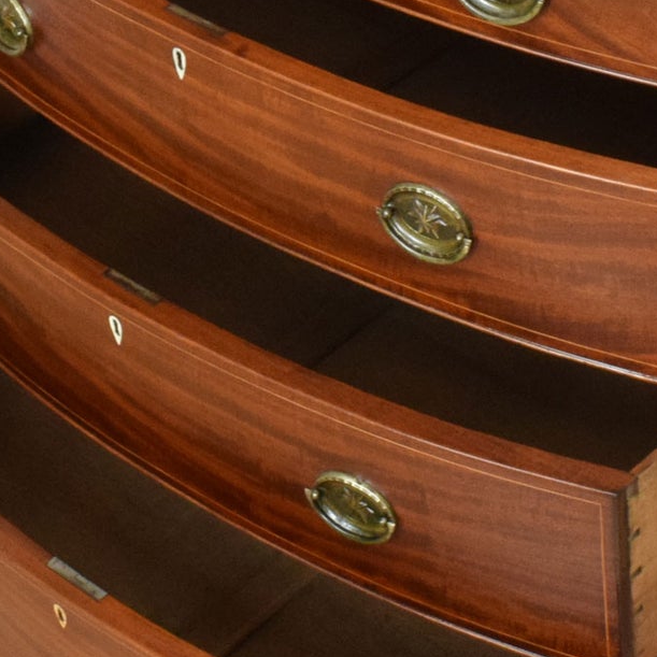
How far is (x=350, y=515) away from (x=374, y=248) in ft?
0.50

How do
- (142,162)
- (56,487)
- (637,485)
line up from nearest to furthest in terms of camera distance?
(637,485)
(142,162)
(56,487)

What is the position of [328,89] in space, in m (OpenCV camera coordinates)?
(0.00, -0.12, 1.08)

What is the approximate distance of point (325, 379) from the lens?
1138mm

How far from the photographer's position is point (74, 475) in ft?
4.90

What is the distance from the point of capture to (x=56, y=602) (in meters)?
1.29

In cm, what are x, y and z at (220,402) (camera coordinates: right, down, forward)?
(-6, 4, 119)

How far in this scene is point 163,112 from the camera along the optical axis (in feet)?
3.96

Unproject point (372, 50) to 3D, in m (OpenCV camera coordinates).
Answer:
(0.03, -0.17, 1.30)

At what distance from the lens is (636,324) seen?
41.1 inches

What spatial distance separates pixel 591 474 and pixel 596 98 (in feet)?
0.91

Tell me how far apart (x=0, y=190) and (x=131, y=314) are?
33cm

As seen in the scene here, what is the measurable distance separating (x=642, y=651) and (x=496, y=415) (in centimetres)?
21

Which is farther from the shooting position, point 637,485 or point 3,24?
point 3,24

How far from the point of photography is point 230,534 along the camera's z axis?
1.45 m

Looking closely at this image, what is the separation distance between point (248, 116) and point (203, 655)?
12.5 inches

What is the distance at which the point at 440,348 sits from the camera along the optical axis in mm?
1354

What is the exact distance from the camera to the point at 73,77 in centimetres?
127

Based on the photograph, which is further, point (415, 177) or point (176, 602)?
point (176, 602)

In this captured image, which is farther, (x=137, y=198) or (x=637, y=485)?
(x=137, y=198)

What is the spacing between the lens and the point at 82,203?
4.82 feet

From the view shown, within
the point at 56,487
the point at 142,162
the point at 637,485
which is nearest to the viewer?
the point at 637,485

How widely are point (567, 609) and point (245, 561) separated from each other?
366 millimetres
